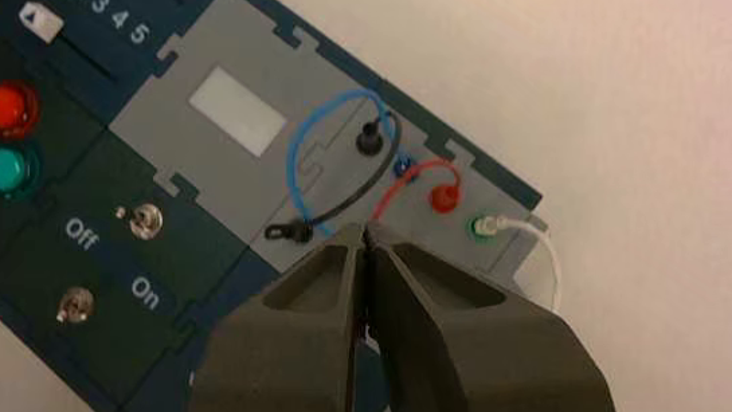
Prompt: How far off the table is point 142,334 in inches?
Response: 3.4

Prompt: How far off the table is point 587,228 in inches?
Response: 0.0

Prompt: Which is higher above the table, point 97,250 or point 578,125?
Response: point 97,250

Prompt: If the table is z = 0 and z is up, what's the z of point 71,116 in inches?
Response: 3.5

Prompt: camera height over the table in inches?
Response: 14.7

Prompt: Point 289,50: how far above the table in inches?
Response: 3.4

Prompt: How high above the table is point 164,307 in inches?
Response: 3.4

